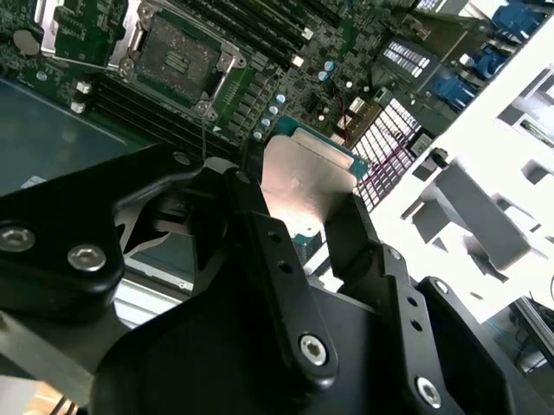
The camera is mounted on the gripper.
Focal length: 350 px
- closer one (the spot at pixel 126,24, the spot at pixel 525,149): the spot at pixel 126,24
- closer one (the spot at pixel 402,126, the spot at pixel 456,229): the spot at pixel 402,126
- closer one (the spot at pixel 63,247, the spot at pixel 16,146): the spot at pixel 63,247
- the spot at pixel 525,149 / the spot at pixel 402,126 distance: 8.0 in
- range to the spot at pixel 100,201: 3.0 in
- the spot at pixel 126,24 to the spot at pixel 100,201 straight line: 9.9 in
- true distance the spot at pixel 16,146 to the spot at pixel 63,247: 9.7 in
